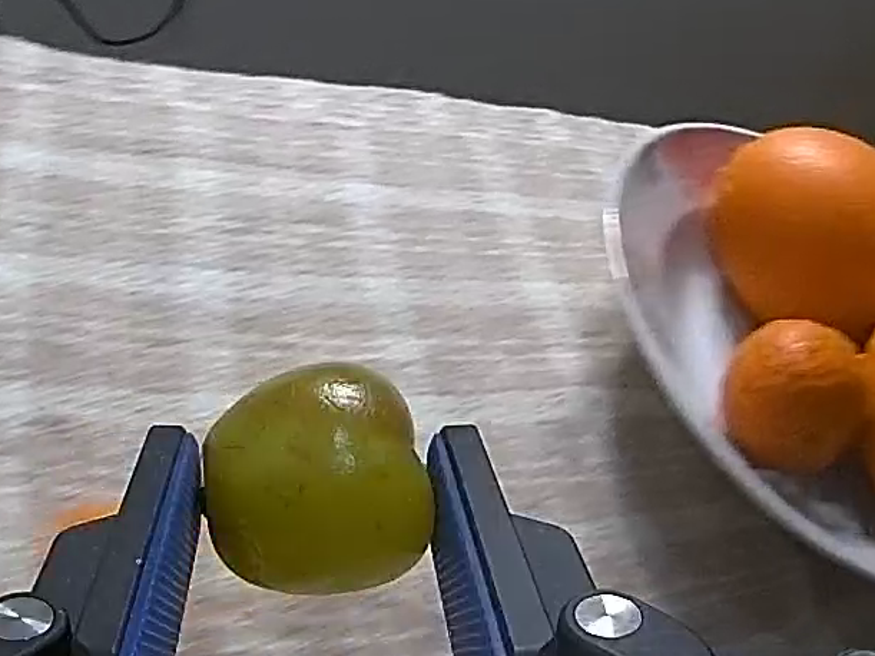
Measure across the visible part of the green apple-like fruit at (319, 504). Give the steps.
Actual size ≈ 3.1 cm
Edges: (303, 367), (331, 594)
Apparent size = sqrt((331 - 303)^2 + (594 - 367)^2) = 229 px
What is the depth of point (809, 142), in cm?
23.3
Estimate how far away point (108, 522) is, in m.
0.10
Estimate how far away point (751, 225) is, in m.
0.24
